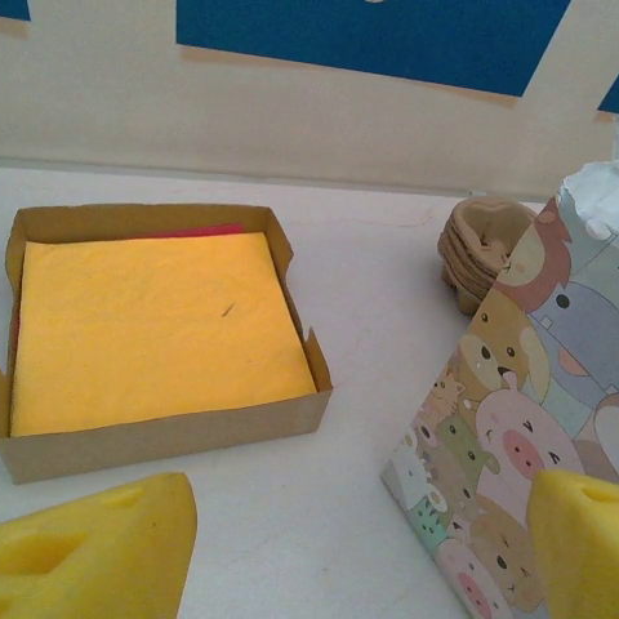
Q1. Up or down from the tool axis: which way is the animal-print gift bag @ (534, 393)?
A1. down

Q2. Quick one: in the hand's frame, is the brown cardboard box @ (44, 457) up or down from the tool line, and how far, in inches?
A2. down by 5.5 in

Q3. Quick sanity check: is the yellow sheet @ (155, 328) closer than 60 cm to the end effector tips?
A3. yep

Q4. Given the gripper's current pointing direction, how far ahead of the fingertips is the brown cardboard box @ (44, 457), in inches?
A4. 6.4 in

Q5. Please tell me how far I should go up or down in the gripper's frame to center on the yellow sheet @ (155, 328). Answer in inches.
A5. down by 4.5 in

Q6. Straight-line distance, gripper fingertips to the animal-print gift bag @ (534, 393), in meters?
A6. 0.154 m

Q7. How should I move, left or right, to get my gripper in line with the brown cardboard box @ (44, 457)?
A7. left

